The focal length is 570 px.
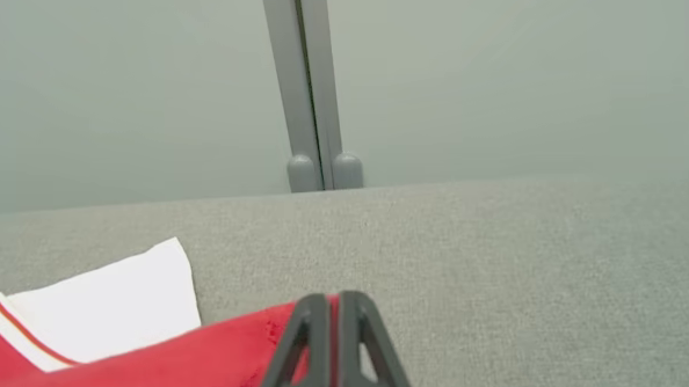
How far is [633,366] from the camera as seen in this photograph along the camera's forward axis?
282 mm

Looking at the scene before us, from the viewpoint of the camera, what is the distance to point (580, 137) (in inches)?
30.12

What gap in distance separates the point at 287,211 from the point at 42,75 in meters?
0.529

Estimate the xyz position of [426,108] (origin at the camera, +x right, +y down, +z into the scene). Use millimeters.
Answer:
(105, -107, 765)

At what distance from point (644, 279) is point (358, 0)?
48.4 centimetres

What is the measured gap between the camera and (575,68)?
720 millimetres

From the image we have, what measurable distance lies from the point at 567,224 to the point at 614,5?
0.394m

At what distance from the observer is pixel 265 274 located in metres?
0.371

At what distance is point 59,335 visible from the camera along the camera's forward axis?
32.6 cm

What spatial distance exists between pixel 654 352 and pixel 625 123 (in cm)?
52.7

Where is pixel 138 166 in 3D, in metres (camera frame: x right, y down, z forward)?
(-0.306, -0.040, 0.848)

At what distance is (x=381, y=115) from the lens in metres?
0.776

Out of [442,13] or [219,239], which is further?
[442,13]

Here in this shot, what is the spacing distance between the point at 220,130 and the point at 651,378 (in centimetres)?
64.7

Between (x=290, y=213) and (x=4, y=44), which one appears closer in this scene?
(x=290, y=213)

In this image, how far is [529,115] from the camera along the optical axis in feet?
2.482

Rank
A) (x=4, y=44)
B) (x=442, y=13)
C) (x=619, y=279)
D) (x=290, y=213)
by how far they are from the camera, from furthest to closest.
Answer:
(x=4, y=44), (x=442, y=13), (x=290, y=213), (x=619, y=279)

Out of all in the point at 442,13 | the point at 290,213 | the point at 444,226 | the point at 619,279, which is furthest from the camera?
the point at 442,13

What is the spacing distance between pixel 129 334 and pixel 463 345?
0.624 feet

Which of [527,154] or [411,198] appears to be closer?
[411,198]

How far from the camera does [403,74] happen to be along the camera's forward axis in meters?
0.744

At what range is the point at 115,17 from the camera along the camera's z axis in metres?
0.738

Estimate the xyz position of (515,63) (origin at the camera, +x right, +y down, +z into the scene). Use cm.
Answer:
(20.5, -15.4, 72.4)
